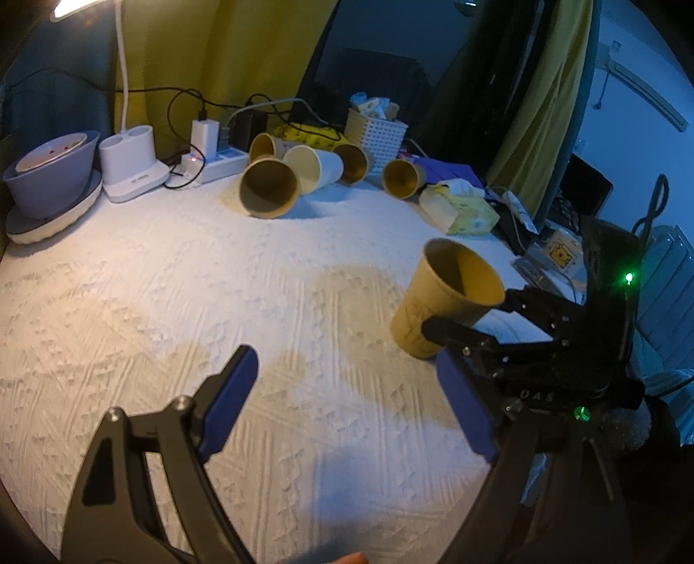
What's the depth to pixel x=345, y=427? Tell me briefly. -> About 155 mm.
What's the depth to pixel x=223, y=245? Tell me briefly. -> Somewhere near 246 mm.
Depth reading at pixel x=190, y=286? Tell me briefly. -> It's roughly 198 mm from the lens.
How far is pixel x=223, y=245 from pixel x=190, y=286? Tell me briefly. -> About 64 mm apart.
